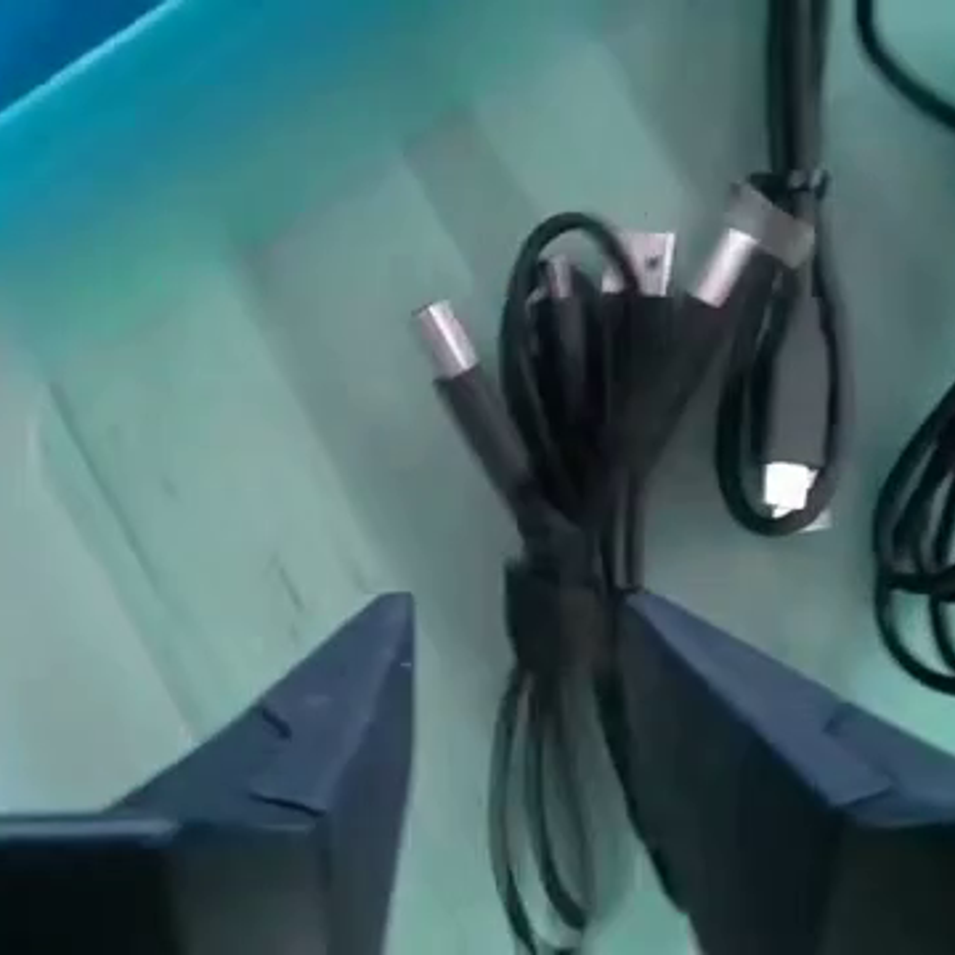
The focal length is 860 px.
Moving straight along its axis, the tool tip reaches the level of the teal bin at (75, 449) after 0.080 meters.
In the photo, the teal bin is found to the left of the gripper.
